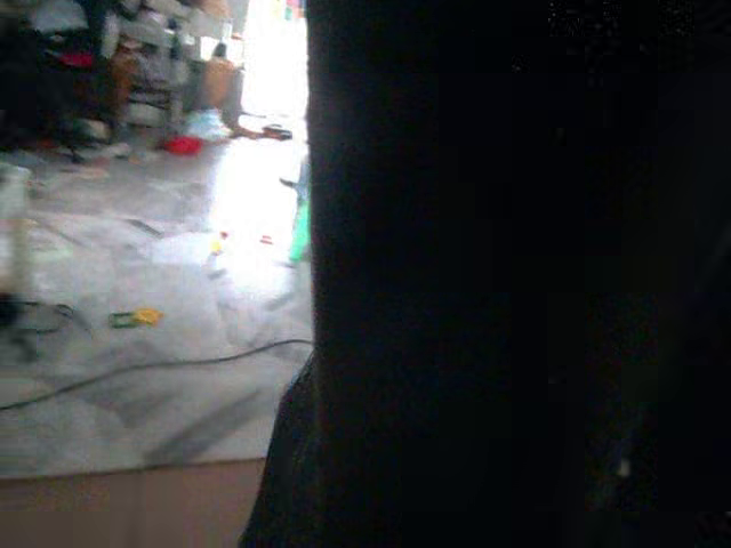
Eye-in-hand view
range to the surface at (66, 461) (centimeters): 94
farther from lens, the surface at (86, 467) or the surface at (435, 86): surface at (86, 467)
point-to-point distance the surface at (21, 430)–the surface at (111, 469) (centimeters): 22
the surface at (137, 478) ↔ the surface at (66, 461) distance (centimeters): 15
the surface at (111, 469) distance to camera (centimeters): 94
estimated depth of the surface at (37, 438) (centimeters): 97
